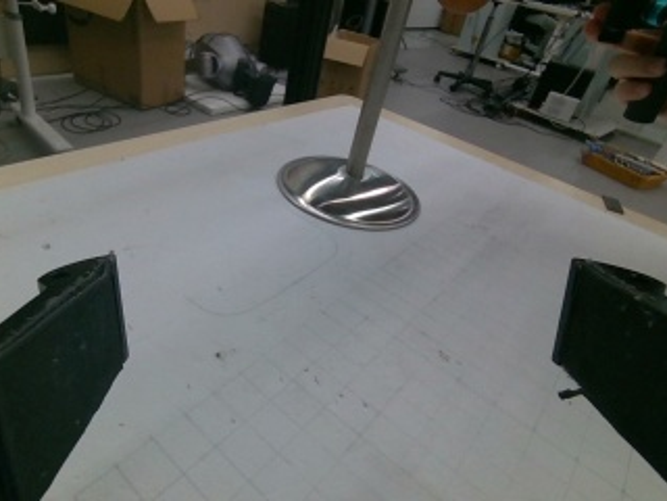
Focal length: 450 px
| range to the surface at 299,280 (cm) | 33.5 |
| distance from camera to the surface at 520,374 (cm) | 30.8 |
| larger camera distance the surface at 563,406 or the surface at 153,447 | surface at 563,406 |
| the surface at 597,67 depth (cm) | 321.8 |
